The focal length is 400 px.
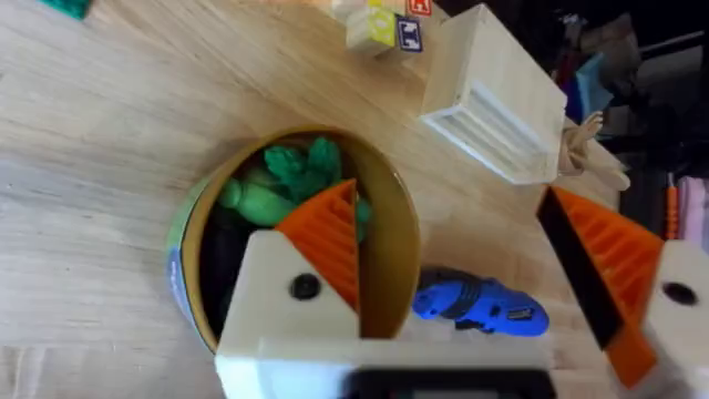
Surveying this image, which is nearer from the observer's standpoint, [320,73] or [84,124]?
[84,124]

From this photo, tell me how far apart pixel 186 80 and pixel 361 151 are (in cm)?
13.6

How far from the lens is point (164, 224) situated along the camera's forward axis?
0.262 m

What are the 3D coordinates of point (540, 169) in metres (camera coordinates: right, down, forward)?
(0.222, -0.041, 0.475)

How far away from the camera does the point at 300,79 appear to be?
339 millimetres

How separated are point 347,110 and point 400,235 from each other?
148 millimetres

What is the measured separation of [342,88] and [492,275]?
0.279 meters

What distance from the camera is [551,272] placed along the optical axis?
560mm

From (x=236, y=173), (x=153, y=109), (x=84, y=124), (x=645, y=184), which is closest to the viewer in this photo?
(x=236, y=173)

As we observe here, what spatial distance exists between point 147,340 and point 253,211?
11.6 centimetres

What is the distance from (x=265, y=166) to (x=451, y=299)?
23.4 cm

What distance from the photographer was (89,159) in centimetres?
24.0

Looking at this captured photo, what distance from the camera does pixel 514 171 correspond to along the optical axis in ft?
1.538

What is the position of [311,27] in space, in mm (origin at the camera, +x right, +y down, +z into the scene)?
(-35, -154, 352)

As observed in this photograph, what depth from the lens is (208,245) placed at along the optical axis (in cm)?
20.6

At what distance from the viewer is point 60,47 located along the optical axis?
0.778ft

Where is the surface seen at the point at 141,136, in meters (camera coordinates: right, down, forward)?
(-0.135, -0.043, 0.259)

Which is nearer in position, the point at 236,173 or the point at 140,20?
the point at 236,173

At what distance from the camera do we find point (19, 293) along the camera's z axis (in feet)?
0.702

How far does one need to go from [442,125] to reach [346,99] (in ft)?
0.376

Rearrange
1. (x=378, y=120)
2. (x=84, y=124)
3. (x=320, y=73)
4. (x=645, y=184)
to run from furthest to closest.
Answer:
(x=645, y=184) → (x=378, y=120) → (x=320, y=73) → (x=84, y=124)

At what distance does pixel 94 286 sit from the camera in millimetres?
235

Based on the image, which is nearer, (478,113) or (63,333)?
(63,333)
